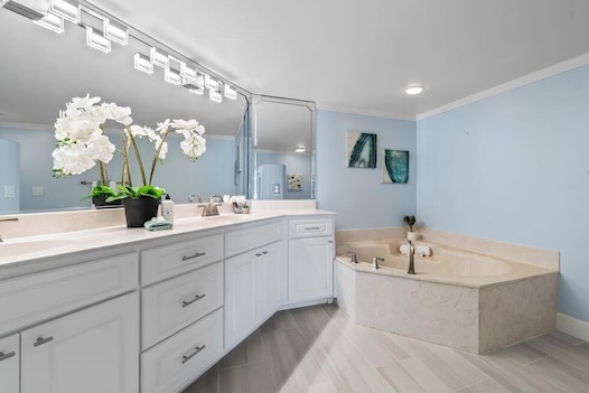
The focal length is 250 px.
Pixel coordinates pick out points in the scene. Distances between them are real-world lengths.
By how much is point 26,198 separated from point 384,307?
7.67ft

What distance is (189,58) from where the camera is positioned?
75.2 inches

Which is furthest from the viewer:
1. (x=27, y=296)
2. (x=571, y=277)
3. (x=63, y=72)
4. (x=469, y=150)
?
(x=469, y=150)

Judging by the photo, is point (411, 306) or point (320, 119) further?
point (320, 119)

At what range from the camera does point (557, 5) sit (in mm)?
1288

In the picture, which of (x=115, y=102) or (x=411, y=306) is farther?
(x=411, y=306)

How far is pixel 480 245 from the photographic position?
8.34 ft

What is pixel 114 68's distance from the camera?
1579 mm

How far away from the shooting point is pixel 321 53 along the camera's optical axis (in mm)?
1808

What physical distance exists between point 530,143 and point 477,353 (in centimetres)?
176

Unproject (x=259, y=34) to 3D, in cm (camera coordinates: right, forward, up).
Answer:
(-22, 159, 103)

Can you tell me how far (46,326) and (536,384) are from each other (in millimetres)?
2373

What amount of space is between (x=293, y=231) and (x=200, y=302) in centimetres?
108

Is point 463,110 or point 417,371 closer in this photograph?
point 417,371

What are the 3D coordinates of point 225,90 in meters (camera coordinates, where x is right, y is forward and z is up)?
(-0.61, 2.26, 0.95)

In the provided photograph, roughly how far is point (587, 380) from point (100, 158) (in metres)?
3.05

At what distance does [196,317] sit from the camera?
4.68ft

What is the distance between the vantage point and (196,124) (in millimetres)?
1825

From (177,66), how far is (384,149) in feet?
7.87

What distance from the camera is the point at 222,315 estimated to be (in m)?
1.61

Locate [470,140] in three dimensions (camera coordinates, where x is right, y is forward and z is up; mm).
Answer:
(1875, 2610, 598)

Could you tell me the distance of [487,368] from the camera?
5.20ft

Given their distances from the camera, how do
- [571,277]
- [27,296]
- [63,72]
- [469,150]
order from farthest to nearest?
1. [469,150]
2. [571,277]
3. [63,72]
4. [27,296]
